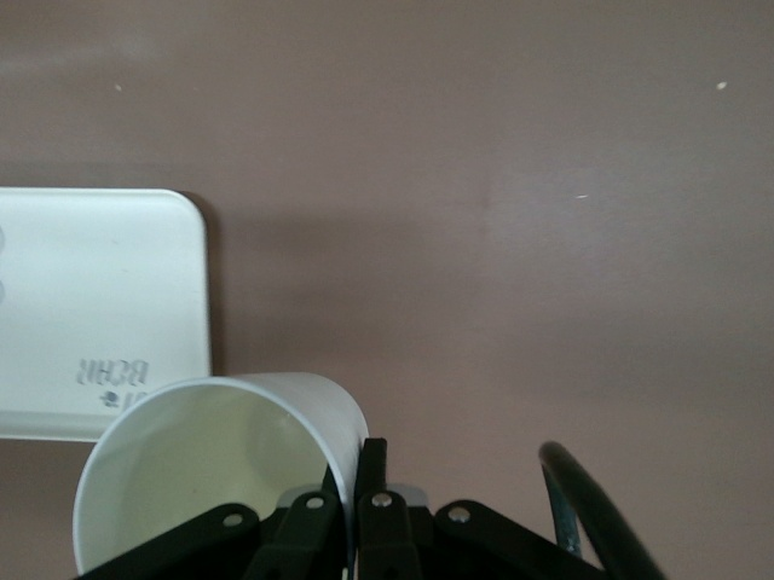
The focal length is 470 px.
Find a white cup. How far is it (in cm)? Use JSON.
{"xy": [211, 441], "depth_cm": 17.7}
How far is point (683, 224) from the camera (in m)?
0.363
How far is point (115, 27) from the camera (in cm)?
37.1
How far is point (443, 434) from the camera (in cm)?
39.9
